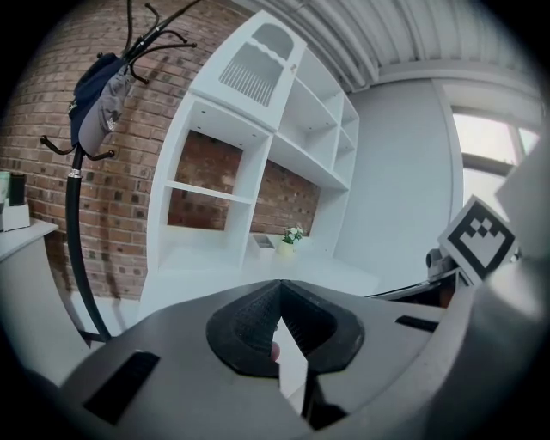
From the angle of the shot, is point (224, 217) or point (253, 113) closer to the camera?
point (253, 113)

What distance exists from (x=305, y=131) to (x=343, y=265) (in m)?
0.937

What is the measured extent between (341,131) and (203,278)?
1004 millimetres

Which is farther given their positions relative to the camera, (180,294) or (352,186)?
(352,186)

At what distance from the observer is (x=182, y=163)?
487 millimetres

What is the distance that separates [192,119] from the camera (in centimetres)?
33.5

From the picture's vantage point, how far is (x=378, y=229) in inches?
32.92

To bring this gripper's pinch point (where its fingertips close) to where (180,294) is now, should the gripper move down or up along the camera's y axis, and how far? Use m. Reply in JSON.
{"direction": "down", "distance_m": 0.124}

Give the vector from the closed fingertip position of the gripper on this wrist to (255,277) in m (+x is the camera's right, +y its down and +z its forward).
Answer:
(-0.082, 0.148, 0.313)

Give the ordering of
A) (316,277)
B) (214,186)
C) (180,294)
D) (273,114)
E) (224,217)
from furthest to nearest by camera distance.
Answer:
(224,217) → (214,186) → (316,277) → (273,114) → (180,294)

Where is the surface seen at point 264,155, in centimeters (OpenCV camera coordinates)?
(-4.3, -21.0, 40.7)

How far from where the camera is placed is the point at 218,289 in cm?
30.8

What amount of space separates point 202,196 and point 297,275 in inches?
22.44

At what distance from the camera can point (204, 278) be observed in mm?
329

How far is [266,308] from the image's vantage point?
8.3cm

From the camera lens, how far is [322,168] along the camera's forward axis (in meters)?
0.607

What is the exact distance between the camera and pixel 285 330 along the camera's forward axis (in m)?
0.234

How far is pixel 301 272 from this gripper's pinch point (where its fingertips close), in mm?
477

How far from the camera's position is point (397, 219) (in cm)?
75.1

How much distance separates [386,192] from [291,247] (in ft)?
2.811

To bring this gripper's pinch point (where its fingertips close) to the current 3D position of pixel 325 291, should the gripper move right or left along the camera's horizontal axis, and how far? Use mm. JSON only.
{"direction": "right", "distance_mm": 27}

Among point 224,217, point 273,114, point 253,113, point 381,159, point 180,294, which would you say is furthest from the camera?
point 381,159

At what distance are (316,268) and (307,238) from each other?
39.9 centimetres

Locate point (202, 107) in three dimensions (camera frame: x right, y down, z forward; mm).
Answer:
(-214, -319, 273)

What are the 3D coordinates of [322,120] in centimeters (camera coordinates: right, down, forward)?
(26.8, -58.0, 63.5)

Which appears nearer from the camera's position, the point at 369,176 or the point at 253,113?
the point at 253,113

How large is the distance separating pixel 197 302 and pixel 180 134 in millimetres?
385
